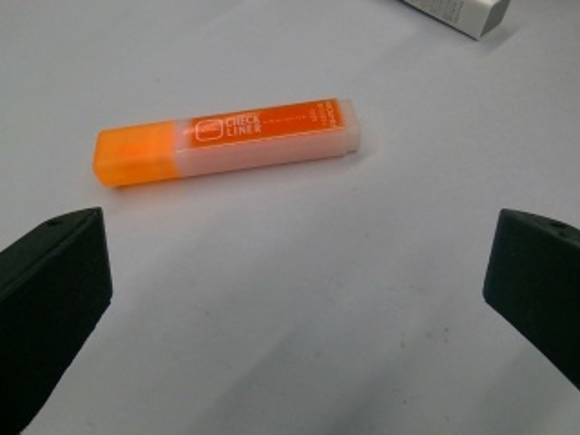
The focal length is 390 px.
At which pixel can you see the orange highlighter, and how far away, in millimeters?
(225,140), 169 millimeters

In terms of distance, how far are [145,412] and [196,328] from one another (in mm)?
32

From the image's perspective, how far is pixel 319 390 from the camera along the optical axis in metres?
0.13

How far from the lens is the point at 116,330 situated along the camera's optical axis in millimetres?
147

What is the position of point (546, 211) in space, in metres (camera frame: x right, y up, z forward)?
(0.099, 0.002, 0.157)

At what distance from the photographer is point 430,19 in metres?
0.22

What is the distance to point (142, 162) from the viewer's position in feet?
0.55

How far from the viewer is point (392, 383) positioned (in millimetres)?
130

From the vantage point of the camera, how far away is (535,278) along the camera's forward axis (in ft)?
0.27

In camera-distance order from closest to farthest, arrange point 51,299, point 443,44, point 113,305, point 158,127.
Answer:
point 51,299
point 113,305
point 158,127
point 443,44

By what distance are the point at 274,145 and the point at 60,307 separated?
0.12m

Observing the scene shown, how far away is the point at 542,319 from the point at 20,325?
96mm

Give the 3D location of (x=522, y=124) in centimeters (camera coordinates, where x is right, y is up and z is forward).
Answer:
(10.3, 4.2, 18.0)

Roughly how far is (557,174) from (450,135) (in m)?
0.04

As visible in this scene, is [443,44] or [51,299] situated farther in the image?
[443,44]

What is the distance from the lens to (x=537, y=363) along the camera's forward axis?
130mm

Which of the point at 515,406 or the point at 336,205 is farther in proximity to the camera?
the point at 336,205

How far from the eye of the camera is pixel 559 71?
0.19 m
